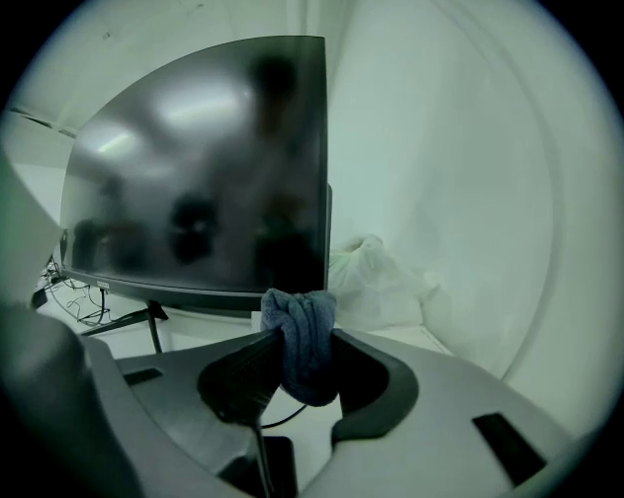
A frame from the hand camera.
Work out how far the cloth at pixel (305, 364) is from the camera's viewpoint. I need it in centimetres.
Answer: 8.6 cm.
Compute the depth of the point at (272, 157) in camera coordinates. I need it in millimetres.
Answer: 112 mm.
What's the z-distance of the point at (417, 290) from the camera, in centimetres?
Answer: 26.2 cm.
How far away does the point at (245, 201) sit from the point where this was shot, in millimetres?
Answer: 116 mm.
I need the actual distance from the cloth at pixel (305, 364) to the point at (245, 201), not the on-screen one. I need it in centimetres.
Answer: 13.2 cm.
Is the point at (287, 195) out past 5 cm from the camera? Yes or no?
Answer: Yes.
